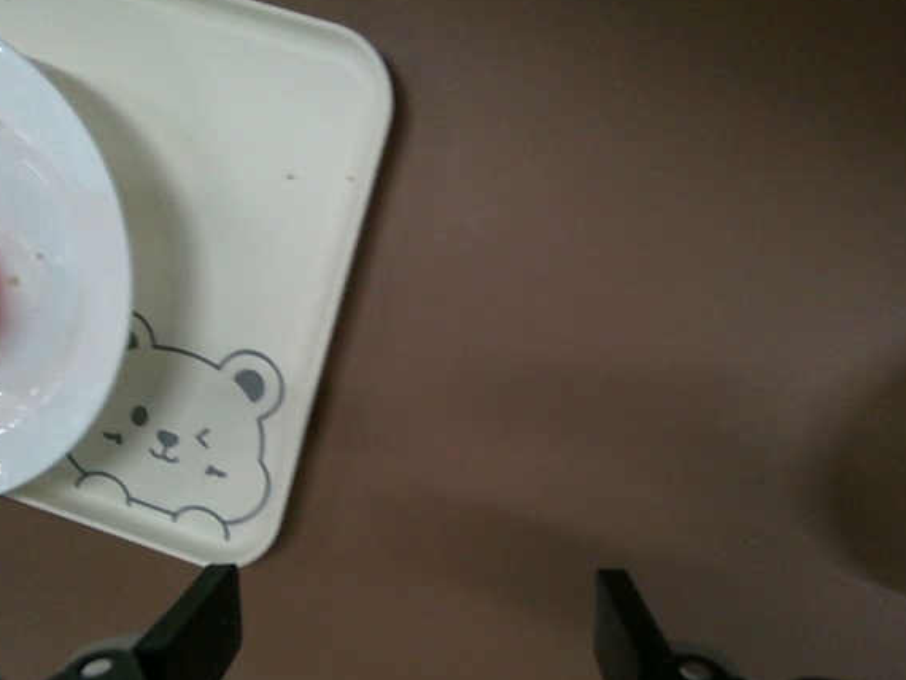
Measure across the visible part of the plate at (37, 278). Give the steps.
Actual span ≈ 19.1 cm
Opposite edges: (41, 75), (41, 472)
Span in pixels = 472 − 75 = 397 px
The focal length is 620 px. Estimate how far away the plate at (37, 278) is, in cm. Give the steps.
Depth = focal length × actual span / span in pixels = 620 × 19.1 / 397 = 29.8 cm
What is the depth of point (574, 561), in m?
0.297
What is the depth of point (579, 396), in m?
0.287
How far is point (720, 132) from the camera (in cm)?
26.6
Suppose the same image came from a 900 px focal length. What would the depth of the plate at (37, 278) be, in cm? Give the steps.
Depth = focal length × actual span / span in pixels = 900 × 19.1 / 397 = 43.3 cm
